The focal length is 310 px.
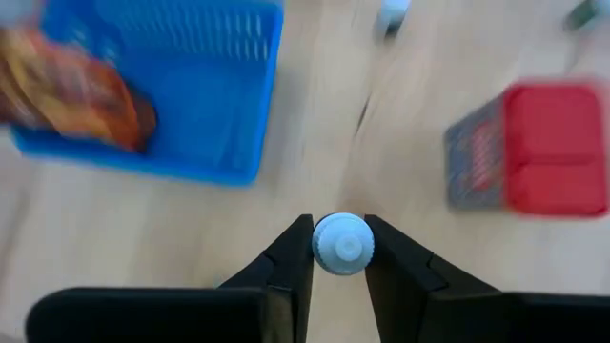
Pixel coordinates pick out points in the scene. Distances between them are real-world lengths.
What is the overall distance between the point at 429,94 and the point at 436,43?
4.2 cm

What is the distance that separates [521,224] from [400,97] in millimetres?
125

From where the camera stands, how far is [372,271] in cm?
9.1

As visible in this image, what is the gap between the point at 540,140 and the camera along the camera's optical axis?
0.14 metres

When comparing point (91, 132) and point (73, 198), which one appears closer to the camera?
point (91, 132)

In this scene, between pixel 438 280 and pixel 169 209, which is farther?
pixel 169 209

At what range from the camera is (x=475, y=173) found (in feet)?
0.59

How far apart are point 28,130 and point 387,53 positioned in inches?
9.35

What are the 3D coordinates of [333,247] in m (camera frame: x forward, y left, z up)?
(0.081, -0.007, -0.019)

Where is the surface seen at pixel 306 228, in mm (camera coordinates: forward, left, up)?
(92, 0, -16)

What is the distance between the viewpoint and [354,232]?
0.271ft

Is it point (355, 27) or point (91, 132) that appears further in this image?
point (355, 27)

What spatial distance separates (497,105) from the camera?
0.510 ft

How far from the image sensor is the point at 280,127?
0.24m

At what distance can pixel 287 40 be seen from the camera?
24.3cm

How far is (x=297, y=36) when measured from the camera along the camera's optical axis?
24.3 centimetres

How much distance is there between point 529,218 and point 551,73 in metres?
0.11
